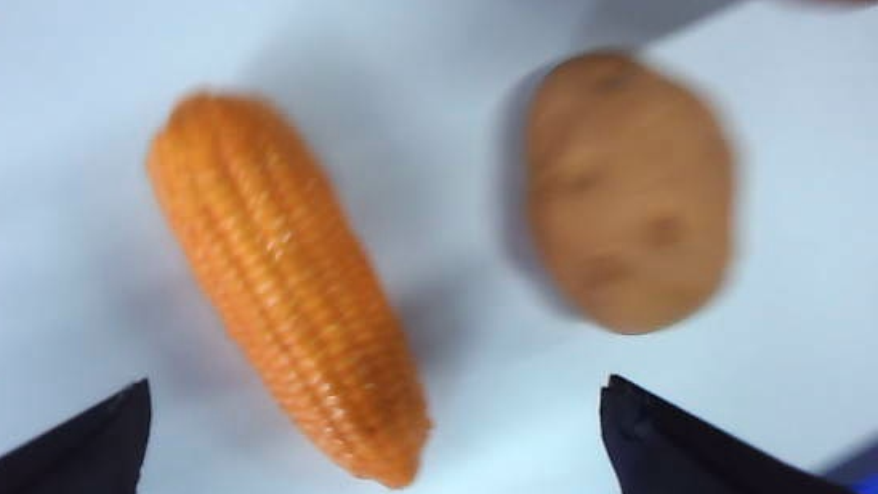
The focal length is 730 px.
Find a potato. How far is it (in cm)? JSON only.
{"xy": [630, 157], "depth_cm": 22.1}
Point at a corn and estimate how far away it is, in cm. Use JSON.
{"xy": [249, 202], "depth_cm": 20.9}
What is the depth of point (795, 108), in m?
0.291
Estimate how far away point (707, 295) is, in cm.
22.7
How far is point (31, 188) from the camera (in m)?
0.263
